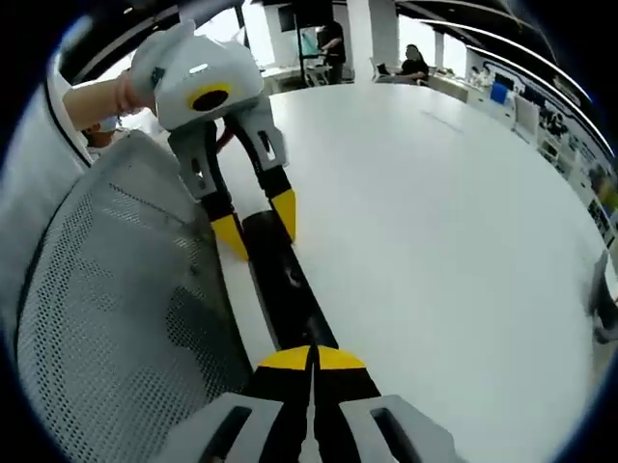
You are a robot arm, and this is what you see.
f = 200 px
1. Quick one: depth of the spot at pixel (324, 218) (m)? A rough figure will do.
0.21
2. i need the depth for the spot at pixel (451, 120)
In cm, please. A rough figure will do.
39
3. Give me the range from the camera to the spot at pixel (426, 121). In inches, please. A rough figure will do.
14
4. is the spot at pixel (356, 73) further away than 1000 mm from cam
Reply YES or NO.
YES
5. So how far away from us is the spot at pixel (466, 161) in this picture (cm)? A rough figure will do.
26
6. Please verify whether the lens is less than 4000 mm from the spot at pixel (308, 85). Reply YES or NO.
YES
